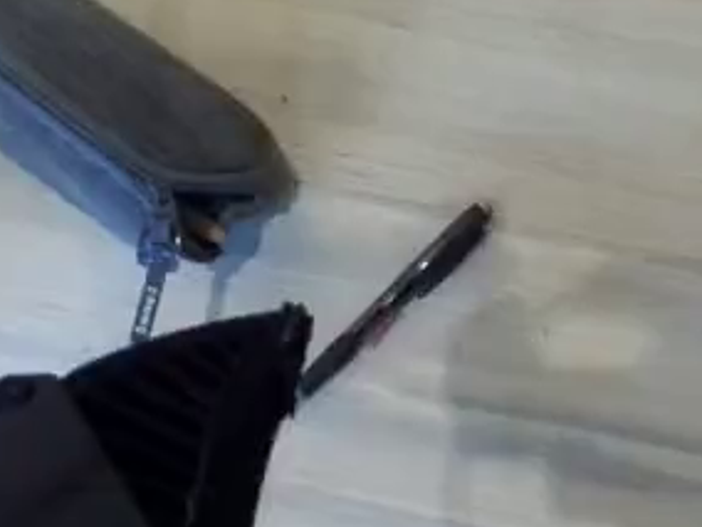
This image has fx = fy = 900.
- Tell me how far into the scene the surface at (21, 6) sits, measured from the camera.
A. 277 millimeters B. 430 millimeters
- B. 430 millimeters
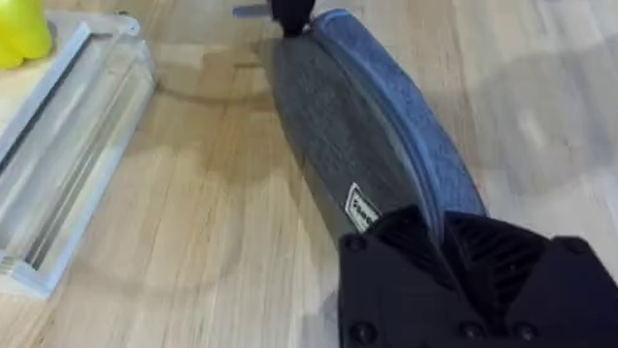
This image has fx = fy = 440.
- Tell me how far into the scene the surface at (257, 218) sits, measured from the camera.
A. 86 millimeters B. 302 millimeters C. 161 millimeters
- B. 302 millimeters
